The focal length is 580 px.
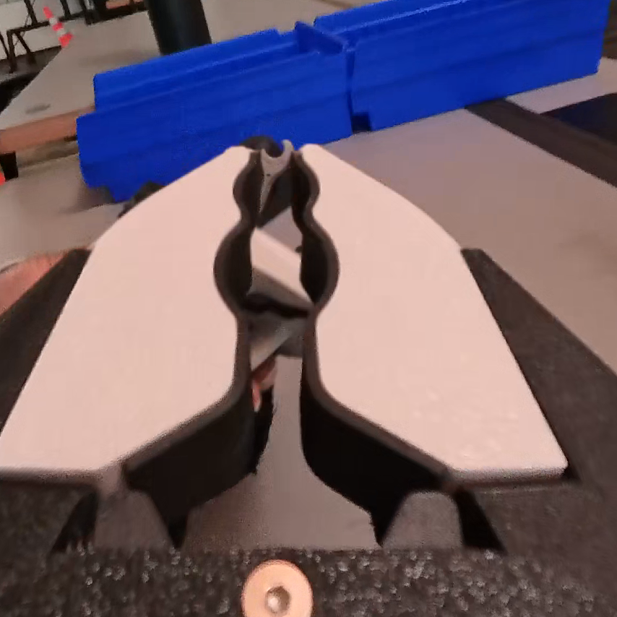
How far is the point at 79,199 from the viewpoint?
2.047 feet

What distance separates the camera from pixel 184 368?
77 millimetres

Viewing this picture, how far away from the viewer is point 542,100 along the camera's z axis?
1.957 feet

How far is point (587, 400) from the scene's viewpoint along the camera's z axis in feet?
0.251

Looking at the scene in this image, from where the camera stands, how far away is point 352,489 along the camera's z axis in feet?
0.263

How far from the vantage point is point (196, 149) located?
1.878 ft

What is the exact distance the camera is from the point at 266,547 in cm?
26.2

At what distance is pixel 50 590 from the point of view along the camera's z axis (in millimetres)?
55

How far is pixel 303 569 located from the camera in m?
0.058
